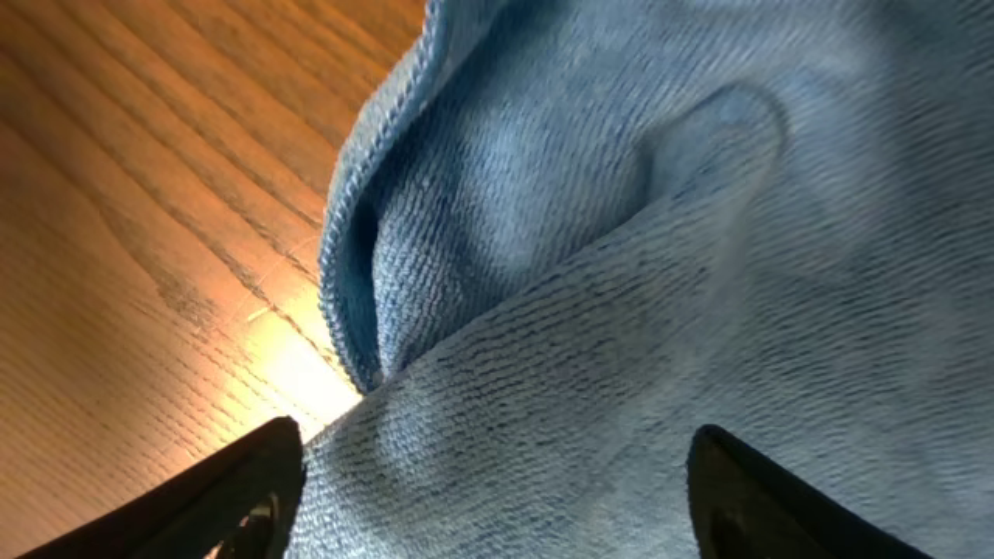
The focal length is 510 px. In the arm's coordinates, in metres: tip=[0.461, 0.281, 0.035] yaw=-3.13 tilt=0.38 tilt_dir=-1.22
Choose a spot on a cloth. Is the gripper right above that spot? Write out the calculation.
Cloth: at (657, 246)
Going straight down, the gripper lands at: (501, 432)
Gap right in the image ~ 0.033 m
Gap up in the image ~ 0.041 m
Image right, in the arm's axes = (cos(yaw), sin(yaw)) = (cos(-3.13), sin(-3.13)) = (-1.000, -0.012)
Image up, in the arm's axes = (-sin(yaw), cos(yaw)) = (0.012, -1.000)
Move = gap right * image right + gap up * image up = 0.033 * (-1.000, -0.012) + 0.041 * (0.012, -1.000) = (-0.033, -0.041) m
Target = tip + move = (0.461, 0.281) + (-0.033, -0.041) = (0.428, 0.240) m
Distance to move = sqrt((-0.033)**2 + (-0.041)**2) = 0.053 m
Lined up (within 0.02 m)? 0.053 >= 0.02, so no
